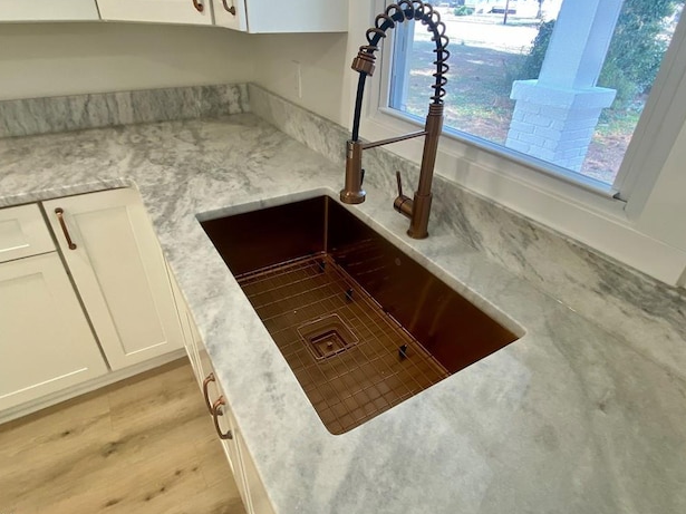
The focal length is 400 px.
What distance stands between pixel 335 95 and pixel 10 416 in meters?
1.75

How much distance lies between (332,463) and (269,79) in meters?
1.73

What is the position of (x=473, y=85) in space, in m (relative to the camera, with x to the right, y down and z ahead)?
(0.32, -0.42, 1.00)

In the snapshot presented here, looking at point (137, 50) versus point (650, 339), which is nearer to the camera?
point (650, 339)

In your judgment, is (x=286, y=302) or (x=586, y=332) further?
(x=286, y=302)

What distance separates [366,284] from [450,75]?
61 cm

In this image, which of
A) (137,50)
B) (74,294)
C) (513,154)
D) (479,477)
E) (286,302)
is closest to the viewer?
(479,477)

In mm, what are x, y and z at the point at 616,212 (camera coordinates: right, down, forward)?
(480, -78, 712)

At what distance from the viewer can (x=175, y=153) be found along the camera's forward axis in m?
1.52

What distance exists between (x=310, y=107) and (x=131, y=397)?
4.55ft

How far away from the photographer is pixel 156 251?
1.45 metres

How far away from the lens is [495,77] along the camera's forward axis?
936mm

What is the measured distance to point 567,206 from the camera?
775mm

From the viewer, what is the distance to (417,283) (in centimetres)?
99

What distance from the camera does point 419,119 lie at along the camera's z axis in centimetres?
112

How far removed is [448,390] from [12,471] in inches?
63.8

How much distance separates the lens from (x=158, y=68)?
1.79 meters

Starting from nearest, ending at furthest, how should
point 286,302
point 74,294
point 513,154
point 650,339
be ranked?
point 650,339 → point 513,154 → point 286,302 → point 74,294

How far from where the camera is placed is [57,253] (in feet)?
4.28

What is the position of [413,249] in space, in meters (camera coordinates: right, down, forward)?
(0.17, -0.02, 0.98)

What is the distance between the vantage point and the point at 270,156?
59.2 inches

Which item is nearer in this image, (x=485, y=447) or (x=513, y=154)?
(x=485, y=447)

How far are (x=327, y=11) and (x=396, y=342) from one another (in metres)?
0.94
